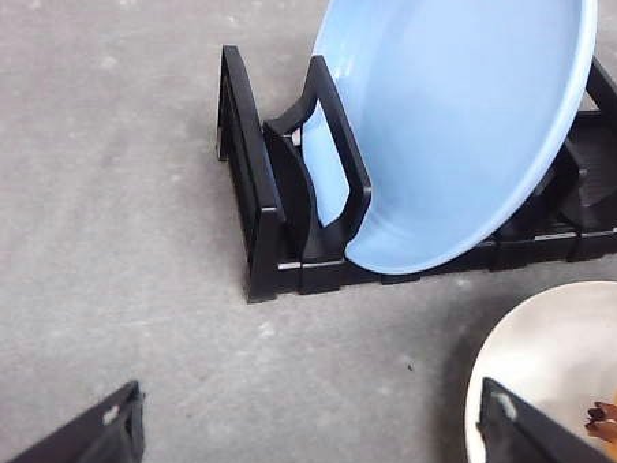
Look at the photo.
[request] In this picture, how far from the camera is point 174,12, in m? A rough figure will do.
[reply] 0.50 m
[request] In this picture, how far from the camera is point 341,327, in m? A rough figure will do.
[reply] 0.34 m
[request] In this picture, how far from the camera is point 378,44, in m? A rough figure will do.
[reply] 0.38 m
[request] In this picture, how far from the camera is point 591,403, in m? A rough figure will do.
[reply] 0.34 m
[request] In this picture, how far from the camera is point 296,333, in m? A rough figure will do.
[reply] 0.34 m
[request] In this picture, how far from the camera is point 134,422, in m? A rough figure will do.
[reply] 0.11 m
